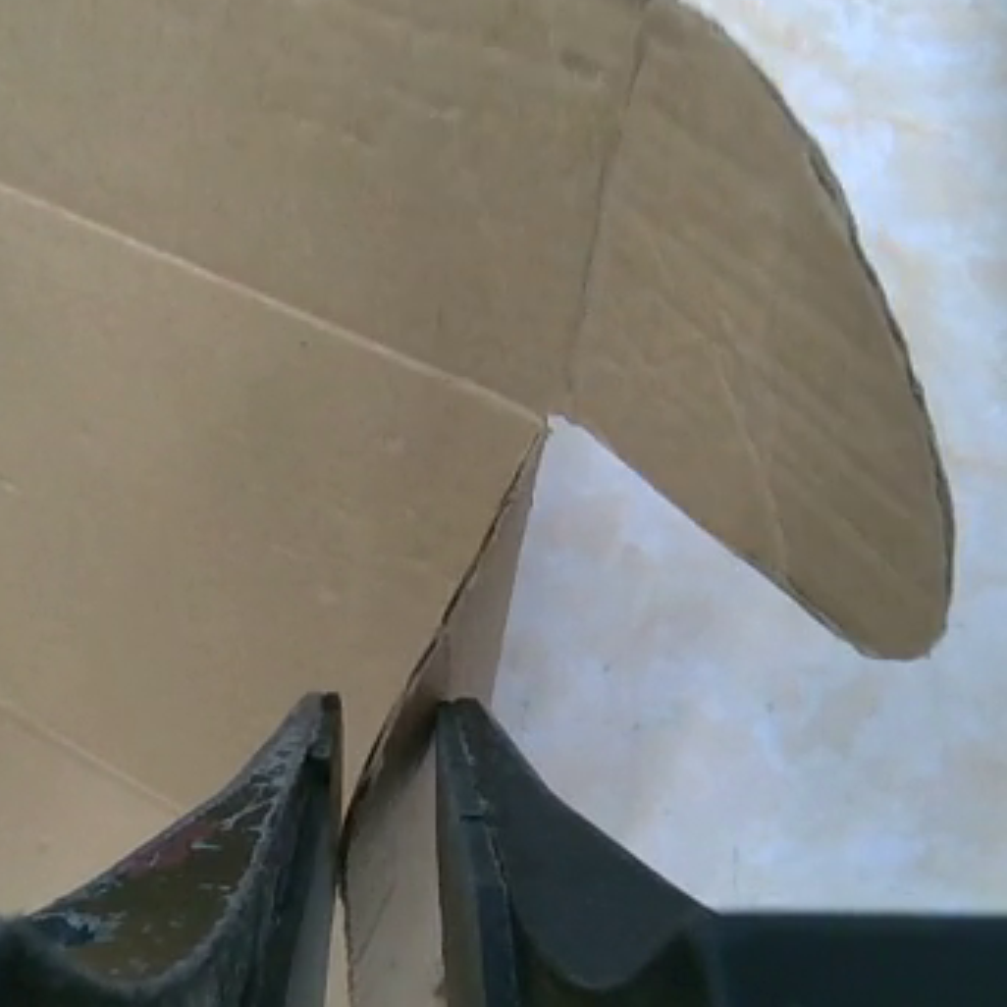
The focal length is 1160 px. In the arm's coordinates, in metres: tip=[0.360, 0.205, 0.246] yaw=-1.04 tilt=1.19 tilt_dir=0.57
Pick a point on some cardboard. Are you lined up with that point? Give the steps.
Cardboard: pixel (101, 263)
Going straight down, the gripper lands at: (454, 861)
Error right in the image ≈ -0.045 m
Error up in the image ≈ 0.074 m
Image right, in the arm's axes = (cos(yaw), sin(yaw)) = (cos(-1.04), sin(-1.04)) = (0.506, -0.862)
Image up, in the arm's axes = (-sin(yaw), cos(yaw)) = (0.862, 0.506)
Move = error right · image right + error up · image up = -0.045 · (0.506, -0.862) + 0.074 · (0.862, 0.506) = (0.041, 0.076) m
New position = tip + move = (0.360, 0.205) + (0.041, 0.076) = (0.401, 0.281) m
Length of the move = √(0.041² + 0.076²) = 0.086 m
Lined up (within 0.02 m)? 0.086 ≥ 0.02, so no
